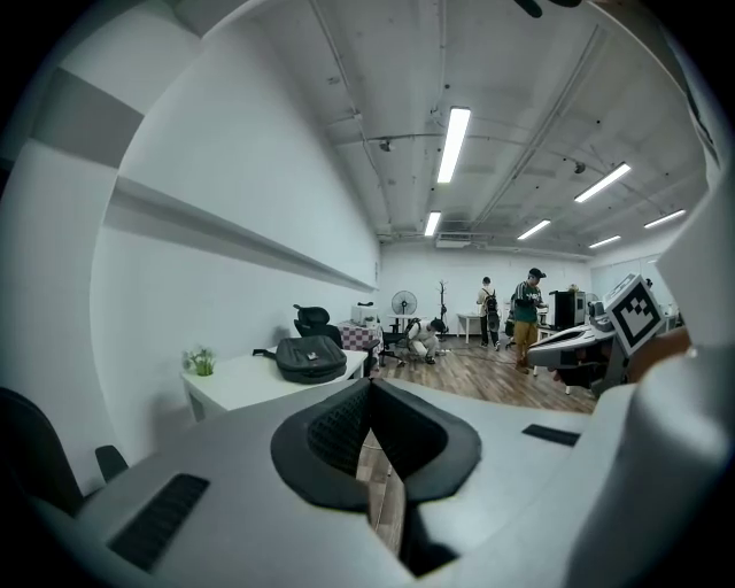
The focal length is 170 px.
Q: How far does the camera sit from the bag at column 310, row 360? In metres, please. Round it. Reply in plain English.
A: Relative to the camera, the bag at column 310, row 360 sits at a depth of 0.78 metres.
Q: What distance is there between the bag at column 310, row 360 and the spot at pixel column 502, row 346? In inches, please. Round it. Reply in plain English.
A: The distance separating the bag at column 310, row 360 and the spot at pixel column 502, row 346 is roughly 185 inches.
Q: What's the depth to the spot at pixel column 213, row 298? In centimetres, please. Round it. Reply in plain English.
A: The spot at pixel column 213, row 298 appears at a camera distance of 77 centimetres.
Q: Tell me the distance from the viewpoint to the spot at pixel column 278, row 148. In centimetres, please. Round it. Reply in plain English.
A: Looking through the camera, the spot at pixel column 278, row 148 is about 98 centimetres away.
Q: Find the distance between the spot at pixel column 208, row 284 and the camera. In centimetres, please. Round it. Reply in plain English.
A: The camera sees the spot at pixel column 208, row 284 at a depth of 74 centimetres.
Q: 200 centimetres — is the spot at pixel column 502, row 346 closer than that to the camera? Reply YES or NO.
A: NO.
